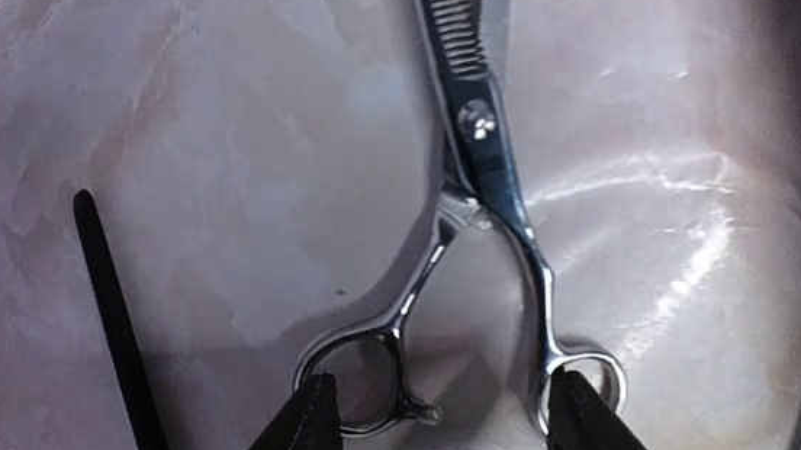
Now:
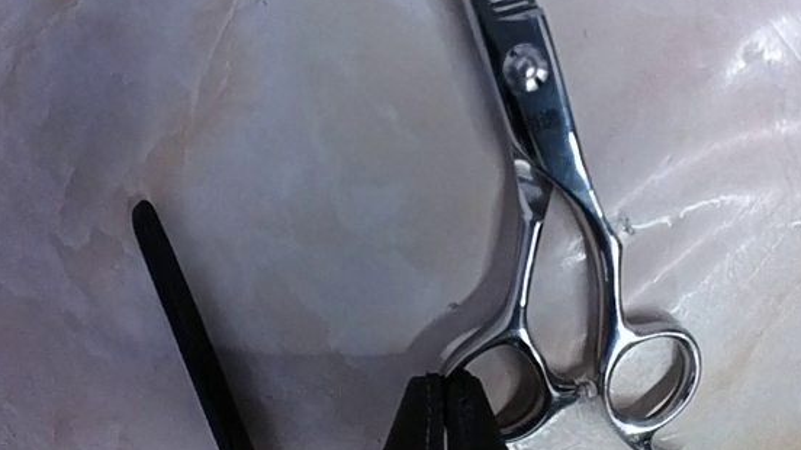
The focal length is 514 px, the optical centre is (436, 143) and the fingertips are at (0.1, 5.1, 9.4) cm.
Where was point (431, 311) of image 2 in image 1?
[320, 296]
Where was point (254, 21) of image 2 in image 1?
[188, 44]
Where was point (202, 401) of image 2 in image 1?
[121, 383]
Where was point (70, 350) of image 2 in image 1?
[7, 333]
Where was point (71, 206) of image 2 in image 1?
[22, 196]
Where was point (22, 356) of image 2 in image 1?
out of view
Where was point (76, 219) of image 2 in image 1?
[24, 208]
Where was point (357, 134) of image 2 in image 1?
[264, 139]
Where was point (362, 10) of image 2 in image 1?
[274, 38]
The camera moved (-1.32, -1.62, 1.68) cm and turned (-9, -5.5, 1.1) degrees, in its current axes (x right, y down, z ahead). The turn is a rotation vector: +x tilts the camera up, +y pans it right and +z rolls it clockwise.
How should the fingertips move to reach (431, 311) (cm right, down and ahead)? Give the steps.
Match in image 1: (320, 296)
Lens distortion: small
Without the rotation = (320, 296) rotated by (9, 5.5, -1.1) degrees = (376, 211)
Shift in y = 211 − 311 = -100 px
Pixels from centre = 211 − 143 = 68 px
Depth = (focal length × move down − pixels from centre × move ahead) ÷ shift = (514 × (-1.62) − 68 × 1.68) ÷ (-100) = (-832.68 − 114.24) ÷ (-100) = -946.92 ÷ (-100) = 9.5 cm
Right of the camera = (x − centre x) × depth ÷ focal length = (431 − 436) × 9.5 ÷ 514 = -0.1 cm
Down from the camera = (y − centre y) × depth ÷ focal length = (311 − 143) × 9.5 ÷ 514 = 3.1 cm
Offset = (right, down, depth) − fingertips = (-0.1, 3.1, 9.5) − (0.1, 5.1, 9.4) = (-0.2, -2.0, 0.1) cm
Between the fingers? maybe
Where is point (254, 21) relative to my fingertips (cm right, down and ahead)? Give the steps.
Match in image 1: (188, 44)
Lens distortion: significant, but it mostly cancels in the depth
Without the rotation = (188, 44) rotated by (9, 5.5, -1.1) degrees = (235, -33)
Shift in y = -33 − 21 = -54 px
Pixels from centre = -33 − 143 = -176 px
Depth = (focal length × move down − pixels from centre × move ahead) ÷ shift = (514 × (-1.62) − (-176) × 1.68) ÷ (-54) = (-832.68 − (-295.68)) ÷ (-54) = -537 ÷ (-54) = 9.9 cm
Right of the camera ≈ -3.7 cm
Down from the camera ≈ -2.5 cm
Offset = (right, down, depth) − fingertips = (-3.7, -2.5, 9.9) − (0.1, 5.1, 9.4) = (-3.8, -7.6, 0.5) cm
Between the fingers? no
